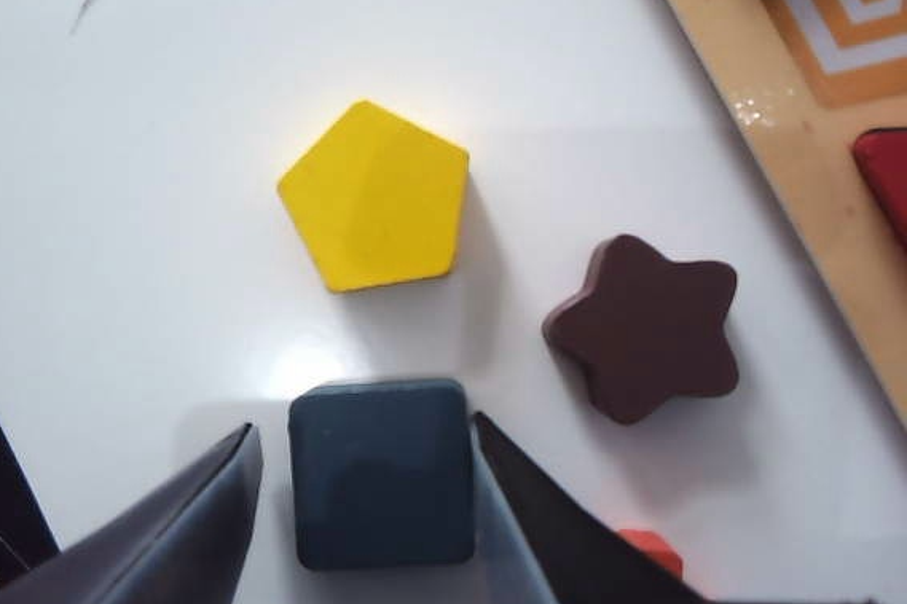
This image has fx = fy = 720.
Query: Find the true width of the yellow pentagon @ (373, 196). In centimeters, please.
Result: 3.4 cm.
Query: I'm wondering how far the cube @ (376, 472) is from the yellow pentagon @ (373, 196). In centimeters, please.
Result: 5.0 cm.
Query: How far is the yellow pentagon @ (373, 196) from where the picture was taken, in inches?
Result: 5.3 in.
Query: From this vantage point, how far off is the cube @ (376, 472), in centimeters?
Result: 12.9 cm.
